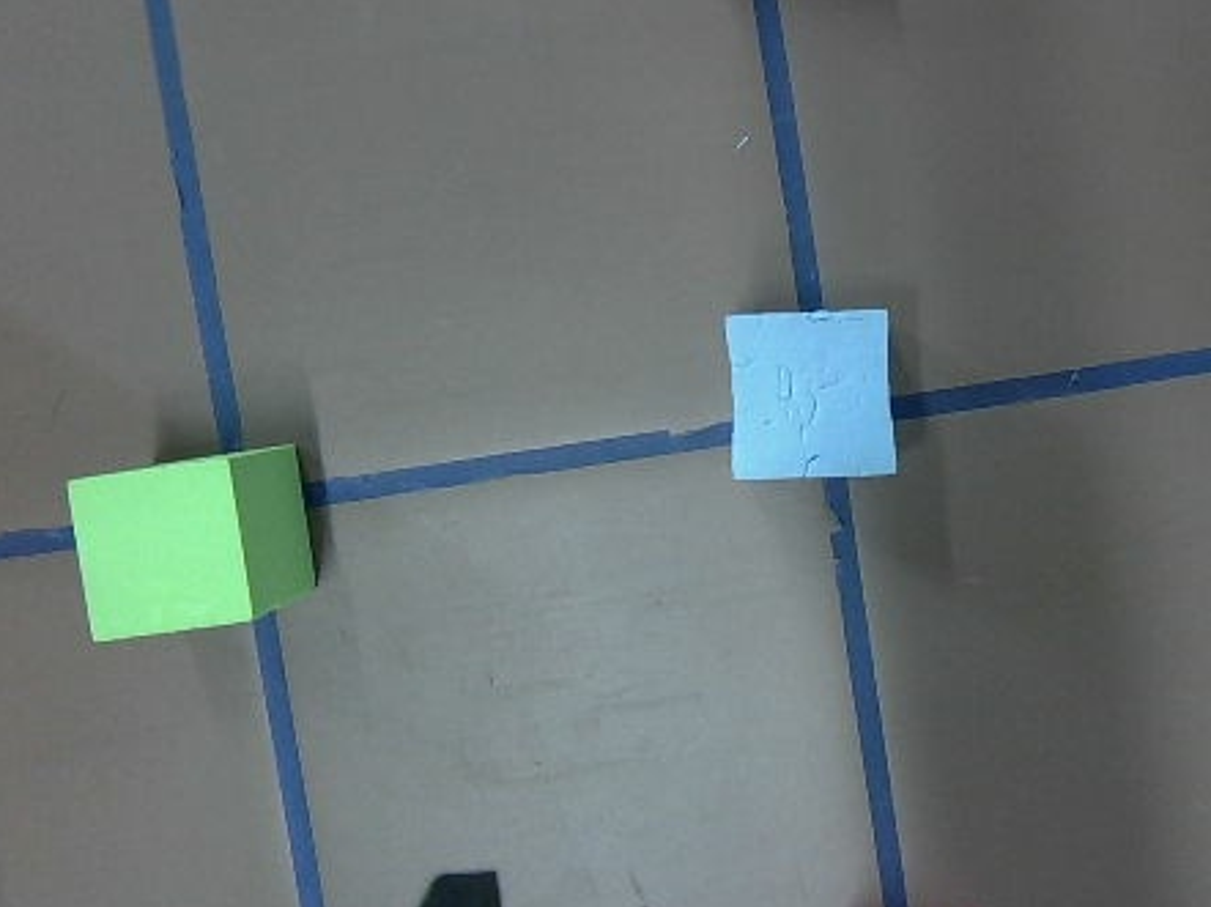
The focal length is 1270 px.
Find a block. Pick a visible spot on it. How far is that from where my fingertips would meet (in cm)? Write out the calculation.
Where the fingertips would meet: at (881, 893), depth ~ 16.0 cm
Block: at (193, 543), depth ~ 45.9 cm
Forward = object depth - fingertip depth = 45.9 - 16.0 = 29.9 cm
Right of the fingertips ~ -22.5 cm
Down from the fingertips ~ -1.9 cm
Total distance = sqrt(forward**2 + right**2 + down**2) = sqrt(29.9**2 + (-22.5)**2 + (-1.9)**2) = 37.5 cm
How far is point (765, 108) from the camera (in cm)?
49.6
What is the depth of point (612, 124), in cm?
49.7
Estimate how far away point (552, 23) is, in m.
0.49
